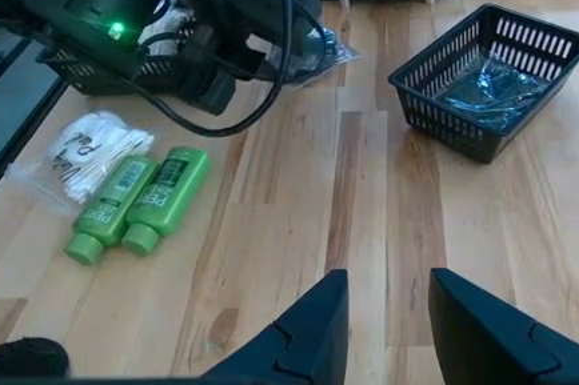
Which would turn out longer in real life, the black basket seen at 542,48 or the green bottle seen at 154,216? The black basket
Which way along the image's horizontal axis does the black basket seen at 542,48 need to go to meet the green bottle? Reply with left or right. Left
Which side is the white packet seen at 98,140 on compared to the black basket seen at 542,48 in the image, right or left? Left
